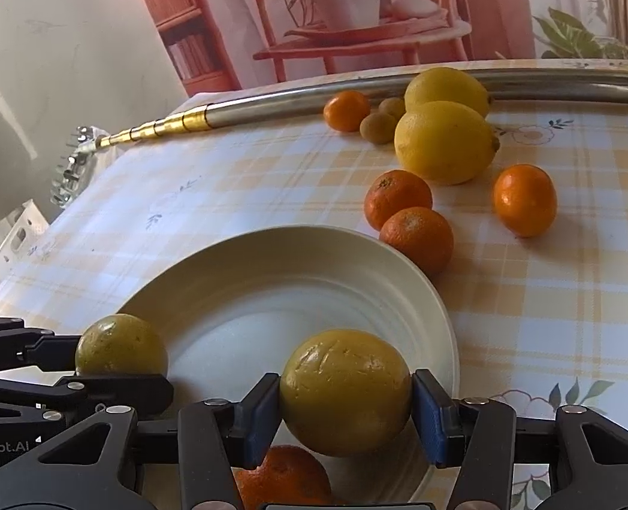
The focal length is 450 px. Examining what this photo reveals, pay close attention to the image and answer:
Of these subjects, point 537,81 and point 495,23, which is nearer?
point 537,81

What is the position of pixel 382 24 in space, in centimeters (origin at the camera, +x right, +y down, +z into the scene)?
(11.9, -43.1, 75.3)

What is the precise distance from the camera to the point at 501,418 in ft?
0.272

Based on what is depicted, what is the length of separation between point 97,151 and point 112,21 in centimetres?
77.0

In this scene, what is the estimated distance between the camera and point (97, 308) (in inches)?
12.34

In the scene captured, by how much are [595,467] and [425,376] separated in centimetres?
6.7

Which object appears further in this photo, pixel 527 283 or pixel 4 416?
pixel 527 283

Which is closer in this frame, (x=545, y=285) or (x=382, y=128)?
(x=545, y=285)

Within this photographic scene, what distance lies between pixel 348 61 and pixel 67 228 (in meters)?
0.631

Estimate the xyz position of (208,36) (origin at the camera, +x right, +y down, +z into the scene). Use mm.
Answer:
(-251, -506, 932)

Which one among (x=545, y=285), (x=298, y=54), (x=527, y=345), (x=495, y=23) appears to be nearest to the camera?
(x=527, y=345)

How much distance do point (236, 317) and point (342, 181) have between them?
13.5 centimetres

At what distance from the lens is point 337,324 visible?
21.7 centimetres

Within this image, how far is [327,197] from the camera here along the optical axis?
0.317 metres

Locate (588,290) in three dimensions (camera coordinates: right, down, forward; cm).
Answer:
(13.1, 1.6, 18.5)

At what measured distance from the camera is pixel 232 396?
20.8 centimetres

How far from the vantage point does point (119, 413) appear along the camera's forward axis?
89mm

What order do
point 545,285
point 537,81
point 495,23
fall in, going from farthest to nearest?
point 495,23
point 537,81
point 545,285

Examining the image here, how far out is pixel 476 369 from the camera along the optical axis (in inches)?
7.03

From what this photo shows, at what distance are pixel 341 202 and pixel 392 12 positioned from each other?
23.54 inches

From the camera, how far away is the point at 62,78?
1.164 meters

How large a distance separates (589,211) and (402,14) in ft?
2.127

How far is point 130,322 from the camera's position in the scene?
0.674 feet
